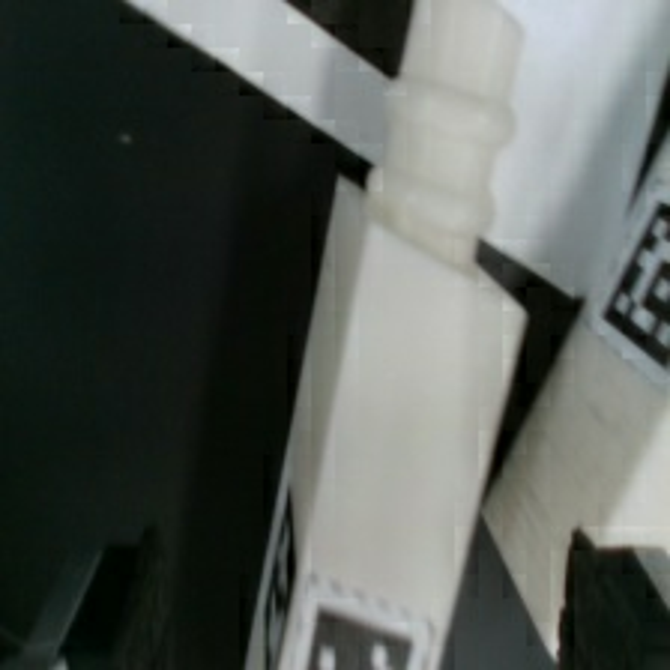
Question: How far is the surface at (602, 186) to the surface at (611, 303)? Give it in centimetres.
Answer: approx. 1.6 cm

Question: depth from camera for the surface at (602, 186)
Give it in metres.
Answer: approx. 0.116 m

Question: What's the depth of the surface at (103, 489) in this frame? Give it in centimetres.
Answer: approx. 10.9 cm

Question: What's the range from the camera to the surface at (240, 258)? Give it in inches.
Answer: approx. 4.2 in

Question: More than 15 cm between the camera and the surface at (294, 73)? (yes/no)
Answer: no

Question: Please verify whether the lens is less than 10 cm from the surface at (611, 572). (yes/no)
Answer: yes

